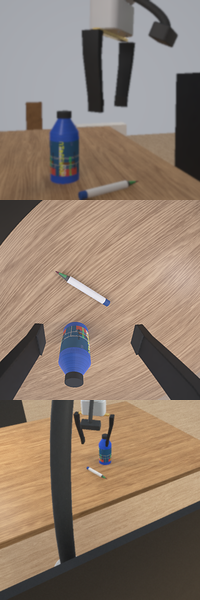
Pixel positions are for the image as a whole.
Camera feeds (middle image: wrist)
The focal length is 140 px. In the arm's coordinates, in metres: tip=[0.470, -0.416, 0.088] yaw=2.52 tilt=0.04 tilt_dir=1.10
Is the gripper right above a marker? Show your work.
Marker: pixel (85, 289)
Going straight down, the gripper lands at: (85, 289)
Offset right in the image ≈ -0.001 m
Offset up in the image ≈ 0.001 m
Image right, in the arm's axes = (cos(yaw), sin(yaw)) = (cos(2.52), sin(2.52)) = (-0.813, 0.582)
Image up, in the arm's axes = (-sin(yaw), cos(yaw)) = (-0.582, -0.813)
Move = offset right · image right + offset up · image up = -0.001 · (-0.813, 0.582) + 0.001 · (-0.582, -0.813) = (0.000, -0.001) m
Goal = tip + move = (0.470, -0.416) + (0.000, -0.001) = (0.470, -0.417) m
Length of the move = √(0.000² + (-0.001)²) = 0.001 m
Lined up (within 0.02 m)? 0.001 < 0.02, so yes
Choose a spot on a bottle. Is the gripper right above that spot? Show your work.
Bottle: pixel (74, 353)
Going straight down, the gripper lands at: (85, 289)
Offset right in the image ≈ -0.018 m
Offset up in the image ≈ -0.082 m
Image right, in the arm's axes = (cos(yaw), sin(yaw)) = (cos(2.52), sin(2.52)) = (-0.813, 0.582)
Image up, in the arm's axes = (-sin(yaw), cos(yaw)) = (-0.582, -0.813)
Move = offset right · image right + offset up · image up = -0.018 · (-0.813, 0.582) + (-0.082) · (-0.582, -0.813) = (0.062, 0.056) m
Goal = tip + move = (0.470, -0.416) + (0.062, 0.056) = (0.532, -0.360) m
Length of the move = √(0.062² + 0.056²) = 0.084 m
Lined up (within 0.02 m)? 0.084 ≥ 0.02, so no
